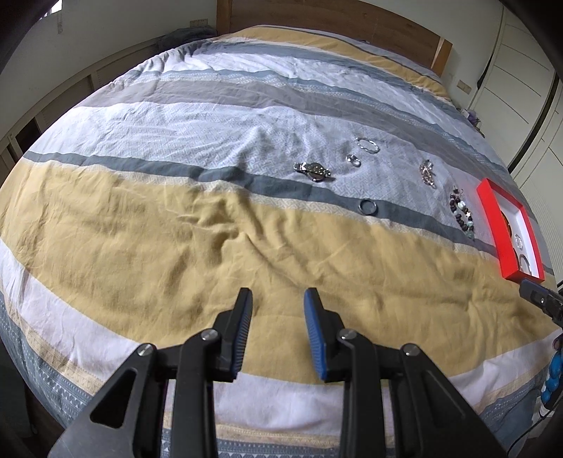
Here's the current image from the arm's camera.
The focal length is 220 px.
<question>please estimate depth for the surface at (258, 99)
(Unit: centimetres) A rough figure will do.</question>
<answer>Approximately 35 cm.</answer>
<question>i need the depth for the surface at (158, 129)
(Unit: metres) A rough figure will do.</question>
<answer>About 0.27 m from the camera.</answer>
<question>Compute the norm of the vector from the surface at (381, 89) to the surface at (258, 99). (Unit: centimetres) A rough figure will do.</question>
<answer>It's about 52 cm.</answer>
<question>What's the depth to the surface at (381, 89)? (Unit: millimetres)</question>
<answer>That's 561 mm.</answer>
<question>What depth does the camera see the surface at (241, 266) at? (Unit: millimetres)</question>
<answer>Close to 173 mm.</answer>
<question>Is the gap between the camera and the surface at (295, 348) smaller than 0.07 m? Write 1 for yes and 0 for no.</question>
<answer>0</answer>
